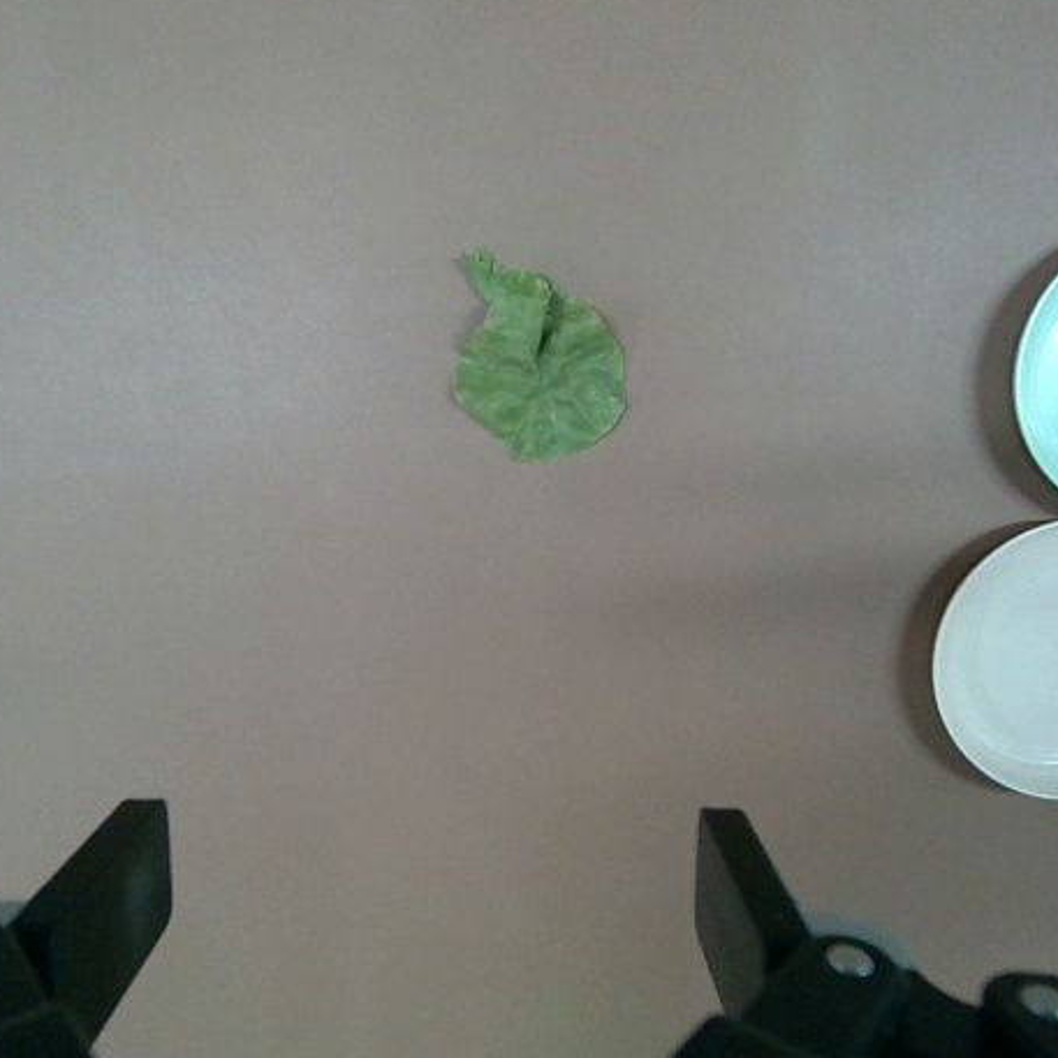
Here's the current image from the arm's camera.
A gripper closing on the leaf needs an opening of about 10.8 cm.
